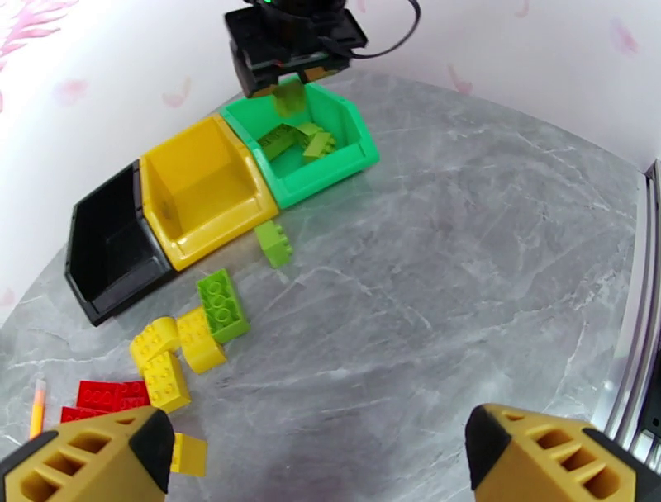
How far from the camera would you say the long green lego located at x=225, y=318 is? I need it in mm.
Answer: 287 mm.
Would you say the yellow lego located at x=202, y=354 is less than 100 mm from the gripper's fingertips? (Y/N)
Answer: N.
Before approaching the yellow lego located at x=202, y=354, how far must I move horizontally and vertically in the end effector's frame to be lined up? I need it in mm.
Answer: Left 102 mm, down 115 mm.
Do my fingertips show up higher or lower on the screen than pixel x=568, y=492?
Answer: Higher.
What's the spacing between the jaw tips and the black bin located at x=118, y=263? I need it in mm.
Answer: 406 mm.
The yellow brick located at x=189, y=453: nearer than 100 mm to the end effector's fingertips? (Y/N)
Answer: N.
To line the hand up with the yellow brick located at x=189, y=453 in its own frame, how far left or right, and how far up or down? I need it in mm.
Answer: Left 100 mm, down 143 mm.
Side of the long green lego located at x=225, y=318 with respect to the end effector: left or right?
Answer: Left.
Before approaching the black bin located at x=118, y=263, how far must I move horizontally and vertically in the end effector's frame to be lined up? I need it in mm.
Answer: Left 263 mm, down 103 mm.
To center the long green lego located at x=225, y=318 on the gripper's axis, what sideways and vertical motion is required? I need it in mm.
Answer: Left 82 mm, down 93 mm.
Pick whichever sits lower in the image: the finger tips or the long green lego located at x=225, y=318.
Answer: The finger tips.
